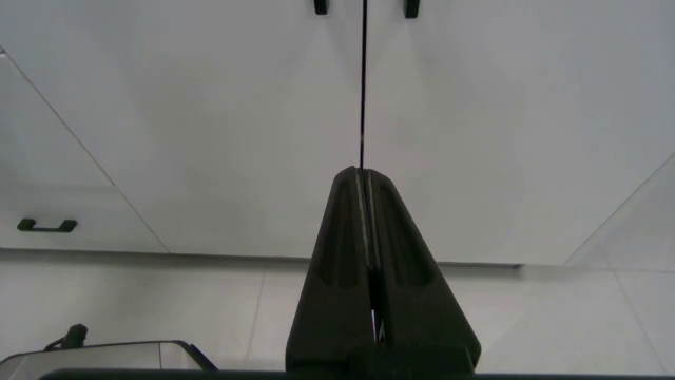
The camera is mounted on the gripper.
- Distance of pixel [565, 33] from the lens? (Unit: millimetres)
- It's about 309 mm away.
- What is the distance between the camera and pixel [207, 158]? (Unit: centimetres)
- It's roughly 46.3 cm from the lens.
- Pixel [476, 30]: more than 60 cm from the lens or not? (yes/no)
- no
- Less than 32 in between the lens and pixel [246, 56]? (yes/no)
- yes
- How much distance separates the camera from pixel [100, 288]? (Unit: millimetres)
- It's roughly 748 mm from the lens.
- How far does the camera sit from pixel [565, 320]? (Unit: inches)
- 26.4 in, roughly.
